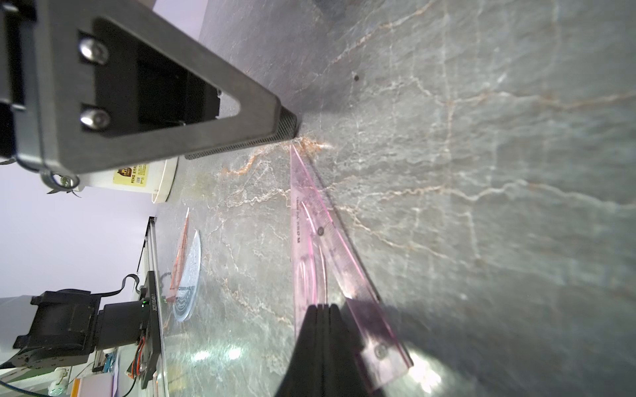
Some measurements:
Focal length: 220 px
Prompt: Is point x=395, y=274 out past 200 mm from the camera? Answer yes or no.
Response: No.

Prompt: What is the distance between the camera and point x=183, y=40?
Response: 79 mm.

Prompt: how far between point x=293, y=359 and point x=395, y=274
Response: 44 mm.

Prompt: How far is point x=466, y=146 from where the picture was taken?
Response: 74 mm.

